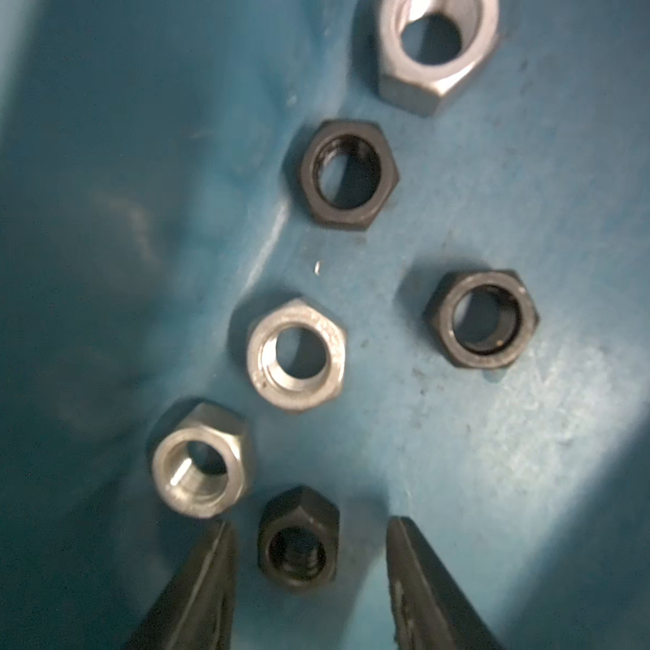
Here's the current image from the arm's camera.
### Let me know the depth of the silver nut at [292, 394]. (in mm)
90

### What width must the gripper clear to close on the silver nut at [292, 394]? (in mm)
25

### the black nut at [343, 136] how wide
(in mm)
22

